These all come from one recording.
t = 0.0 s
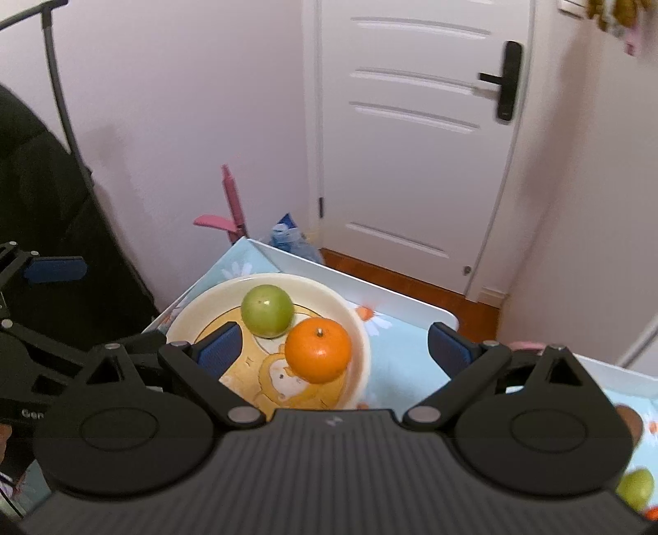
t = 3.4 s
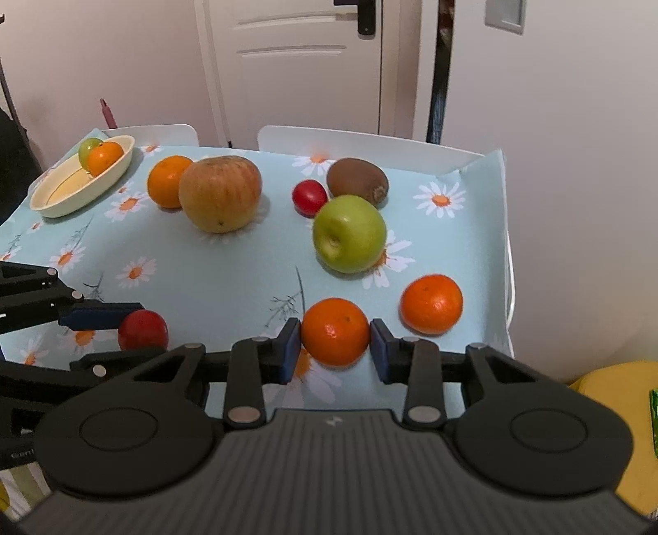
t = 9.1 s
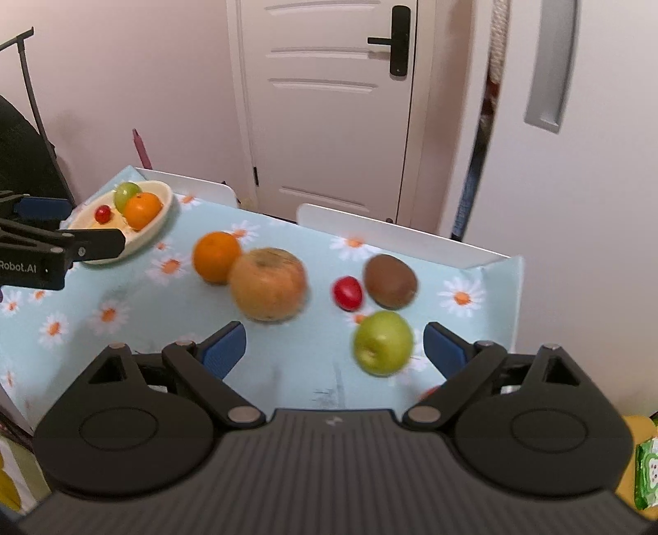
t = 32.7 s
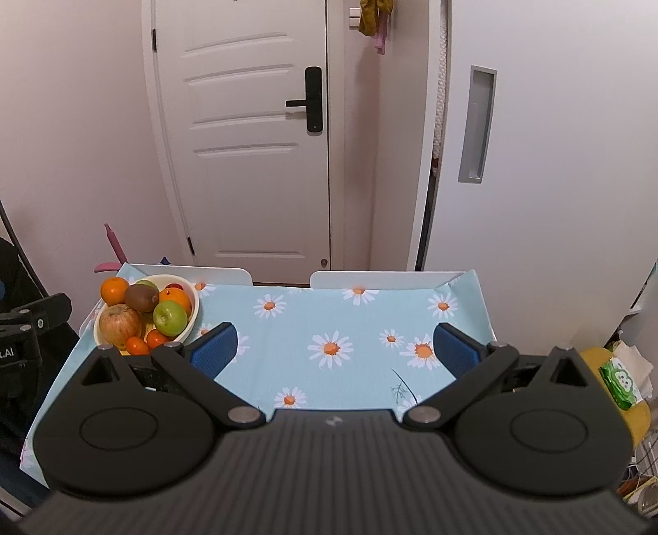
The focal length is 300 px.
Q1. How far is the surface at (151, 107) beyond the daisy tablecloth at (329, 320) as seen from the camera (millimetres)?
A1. 642mm

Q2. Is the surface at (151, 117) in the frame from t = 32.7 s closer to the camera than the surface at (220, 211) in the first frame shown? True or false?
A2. false

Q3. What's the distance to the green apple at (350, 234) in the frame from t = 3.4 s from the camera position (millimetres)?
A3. 191mm

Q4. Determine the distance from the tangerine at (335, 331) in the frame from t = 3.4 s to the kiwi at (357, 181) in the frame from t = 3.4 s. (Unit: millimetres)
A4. 159mm

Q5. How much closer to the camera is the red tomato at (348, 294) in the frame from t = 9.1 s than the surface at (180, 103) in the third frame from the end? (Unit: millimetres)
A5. 820mm

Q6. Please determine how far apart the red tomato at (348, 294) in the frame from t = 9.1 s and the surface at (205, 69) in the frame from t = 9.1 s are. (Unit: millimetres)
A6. 1231mm

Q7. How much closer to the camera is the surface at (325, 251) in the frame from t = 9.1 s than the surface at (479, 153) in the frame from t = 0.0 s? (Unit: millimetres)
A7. 576mm

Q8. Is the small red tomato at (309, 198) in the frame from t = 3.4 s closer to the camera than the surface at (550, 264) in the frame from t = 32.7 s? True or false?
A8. true

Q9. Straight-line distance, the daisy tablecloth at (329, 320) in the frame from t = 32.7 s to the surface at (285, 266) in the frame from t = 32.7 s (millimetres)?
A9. 1154mm

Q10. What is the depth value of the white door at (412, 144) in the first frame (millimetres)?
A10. 1053mm

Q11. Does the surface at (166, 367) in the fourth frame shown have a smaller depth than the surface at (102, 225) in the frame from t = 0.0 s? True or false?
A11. true

